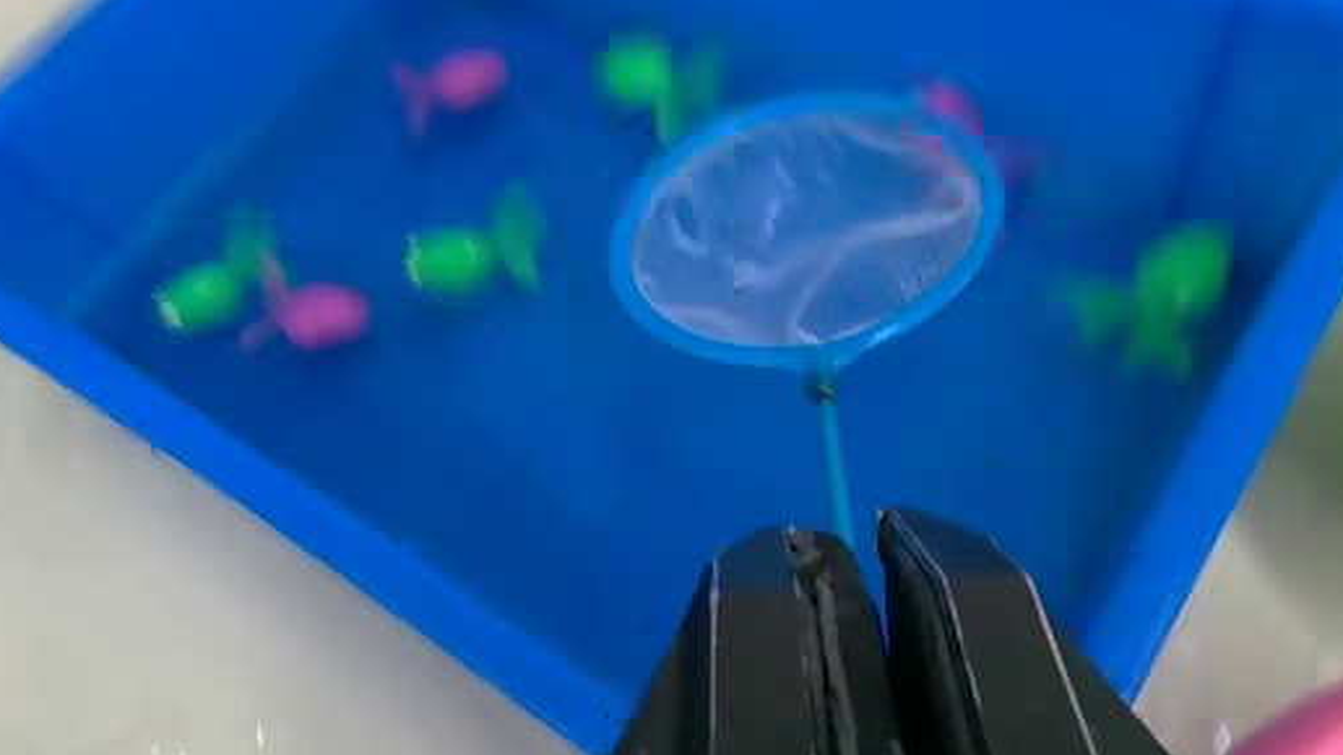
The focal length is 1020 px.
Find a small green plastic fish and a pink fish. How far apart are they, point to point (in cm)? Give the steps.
Small green plastic fish: at (1177, 290), depth ≈ 22.1 cm
Pink fish: at (464, 79), depth ≈ 29.6 cm
Difference across the image ≈ 19.2 cm
Depth difference = 29.6 − 22.1 = 7.5 cm
Distance = √(difference across the image² + depth difference²) = √(19.2² + 7.5²) = 20.6 cm
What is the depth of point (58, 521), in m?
0.272
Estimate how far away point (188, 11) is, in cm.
27.5
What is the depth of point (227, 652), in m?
0.252
